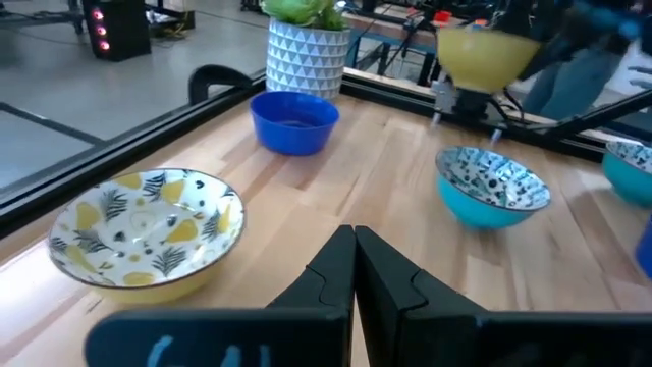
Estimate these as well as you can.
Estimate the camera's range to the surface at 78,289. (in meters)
0.236 m

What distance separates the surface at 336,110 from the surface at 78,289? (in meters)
0.342 m

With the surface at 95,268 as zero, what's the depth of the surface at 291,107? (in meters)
0.265 m

